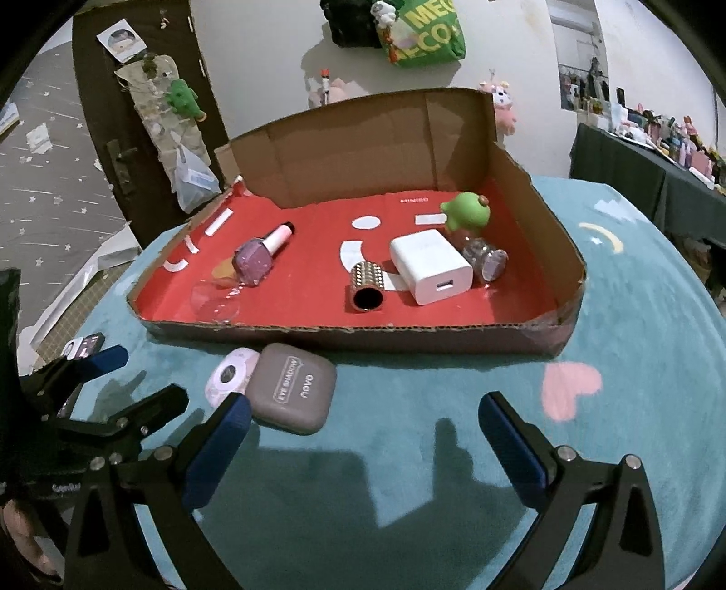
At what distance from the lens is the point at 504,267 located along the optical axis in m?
0.199

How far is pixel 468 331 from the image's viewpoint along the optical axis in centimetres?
12.8

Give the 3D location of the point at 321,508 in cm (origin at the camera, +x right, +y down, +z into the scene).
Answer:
(-2.2, 10.0, 11.7)

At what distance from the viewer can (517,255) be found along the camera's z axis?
191mm

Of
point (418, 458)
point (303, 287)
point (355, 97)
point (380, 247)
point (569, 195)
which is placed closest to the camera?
point (418, 458)

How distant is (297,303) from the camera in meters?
0.227

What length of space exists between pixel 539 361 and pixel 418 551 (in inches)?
5.11

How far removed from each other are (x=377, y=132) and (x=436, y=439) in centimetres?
33.0

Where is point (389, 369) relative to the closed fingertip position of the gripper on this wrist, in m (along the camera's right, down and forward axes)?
(0.015, -0.003, 0.041)

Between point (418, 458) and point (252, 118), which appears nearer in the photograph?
point (418, 458)

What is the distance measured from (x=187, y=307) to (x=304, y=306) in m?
0.139

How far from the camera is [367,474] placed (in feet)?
0.418

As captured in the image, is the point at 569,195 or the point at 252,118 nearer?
the point at 569,195

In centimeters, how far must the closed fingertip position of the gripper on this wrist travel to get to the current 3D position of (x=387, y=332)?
3.1

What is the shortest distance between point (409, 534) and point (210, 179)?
136.7 cm

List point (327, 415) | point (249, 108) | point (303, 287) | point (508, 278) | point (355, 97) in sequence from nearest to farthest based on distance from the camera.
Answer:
point (327, 415), point (508, 278), point (303, 287), point (355, 97), point (249, 108)

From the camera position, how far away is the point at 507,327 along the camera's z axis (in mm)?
121

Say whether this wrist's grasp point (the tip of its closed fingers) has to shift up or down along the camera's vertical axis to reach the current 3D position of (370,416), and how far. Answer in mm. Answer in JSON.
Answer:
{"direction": "down", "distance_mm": 21}

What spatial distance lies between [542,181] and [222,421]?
0.490 metres

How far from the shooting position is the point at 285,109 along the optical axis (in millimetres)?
1093

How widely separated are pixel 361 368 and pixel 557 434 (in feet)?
0.417

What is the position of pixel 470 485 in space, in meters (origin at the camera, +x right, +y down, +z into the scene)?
(0.053, 0.084, 0.112)

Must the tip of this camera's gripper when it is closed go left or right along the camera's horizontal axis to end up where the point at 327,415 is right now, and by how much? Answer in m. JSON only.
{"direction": "left", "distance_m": 0.022}

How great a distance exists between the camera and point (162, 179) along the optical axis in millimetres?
892

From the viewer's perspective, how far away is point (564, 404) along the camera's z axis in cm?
12.5

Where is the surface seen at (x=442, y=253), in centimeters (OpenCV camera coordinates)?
(5.8, -4.5, 19.6)
